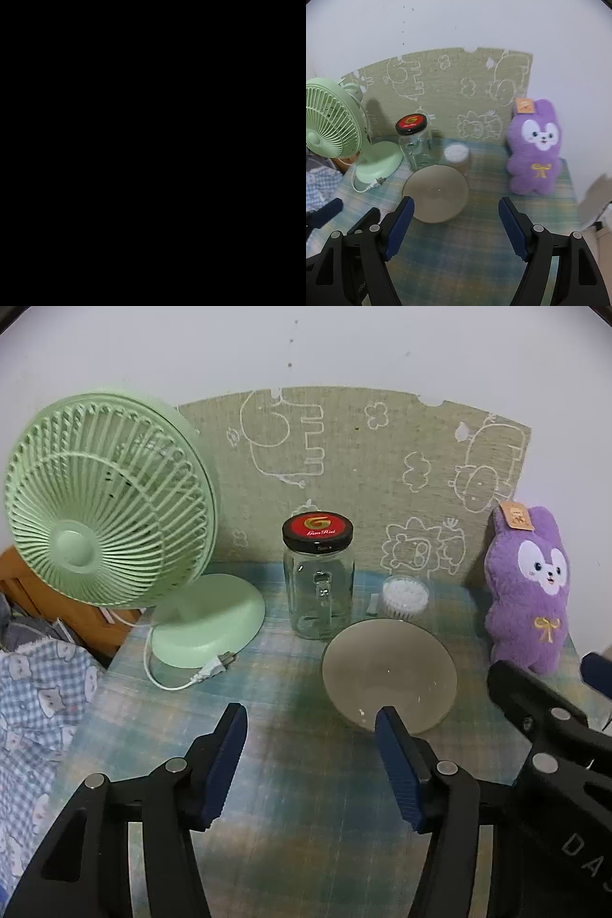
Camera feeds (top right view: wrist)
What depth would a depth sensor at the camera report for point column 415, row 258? 8.5 inches
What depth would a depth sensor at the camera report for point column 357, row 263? 2.1 inches
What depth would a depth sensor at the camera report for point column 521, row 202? 11.6 inches
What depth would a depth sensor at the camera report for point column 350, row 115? 7.8 inches
